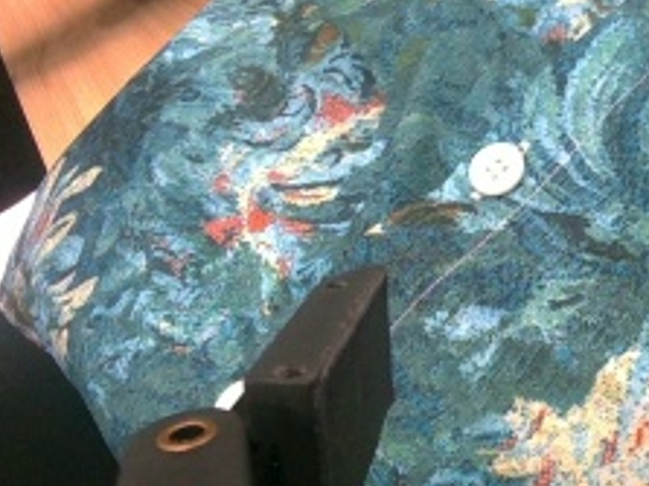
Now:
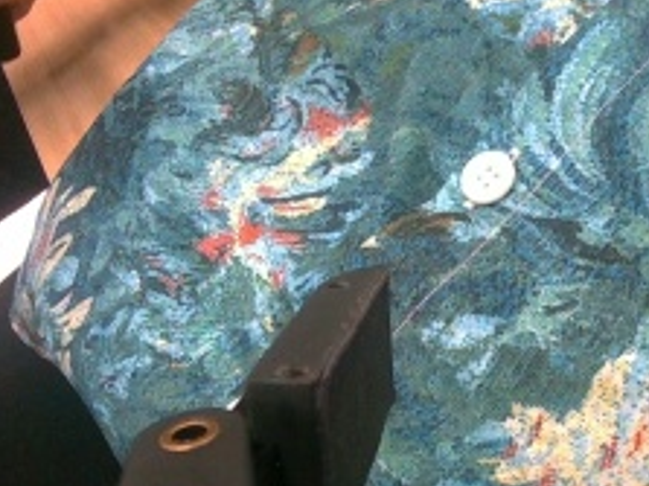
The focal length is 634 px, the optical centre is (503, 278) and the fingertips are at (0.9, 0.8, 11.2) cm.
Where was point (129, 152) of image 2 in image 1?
[139, 134]
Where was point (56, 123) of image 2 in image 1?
[57, 112]
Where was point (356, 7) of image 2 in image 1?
out of view
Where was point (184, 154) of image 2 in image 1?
[197, 138]
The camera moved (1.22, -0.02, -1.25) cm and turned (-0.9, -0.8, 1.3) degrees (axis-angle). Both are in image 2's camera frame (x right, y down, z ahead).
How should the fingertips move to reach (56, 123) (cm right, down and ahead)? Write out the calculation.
In image 1: (57, 112)
Lens distortion: small, but the parallax is too slight for a reliable depth
Depth: about 26.4 cm
Right of the camera: about -18.8 cm
Down from the camera: about -6.5 cm
From the fingertips = (right, down, depth) - fingertips = (-18.8, -6.5, 26.4) - (0.9, 0.8, 11.2) = (-19.7, -7.3, 15.2) cm
Between the fingers? no
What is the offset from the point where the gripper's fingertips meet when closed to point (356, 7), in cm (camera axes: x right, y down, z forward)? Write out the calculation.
In image 1: out of view, so can't triangulate
Depth: about 19.9 cm
Right of the camera = (x - centre x) * depth / focal length = (356 - 503) * 19.9 / 634 = -4.6 cm
Down from the camera = (y - centre y) * depth / focal length = (7 - 278) * 19.9 / 634 = -8.5 cm
From the fingertips = (right, down, depth) - fingertips = (-4.6, -8.5, 19.9) - (0.9, 0.8, 11.2) = (-5.5, -9.3, 8.7) cm
Between the fingers? no
